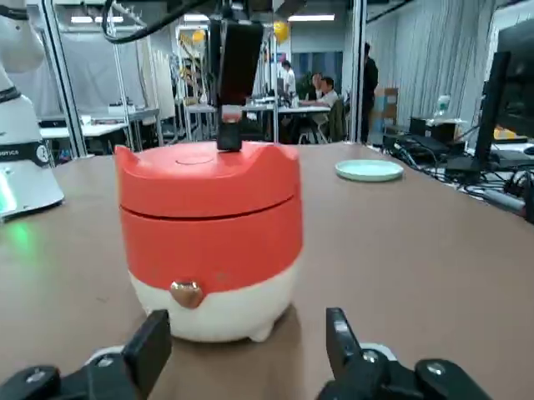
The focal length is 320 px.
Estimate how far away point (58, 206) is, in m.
0.752
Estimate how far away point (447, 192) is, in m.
0.748
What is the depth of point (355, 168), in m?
0.945
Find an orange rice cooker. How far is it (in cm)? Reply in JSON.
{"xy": [212, 217], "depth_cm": 24.5}
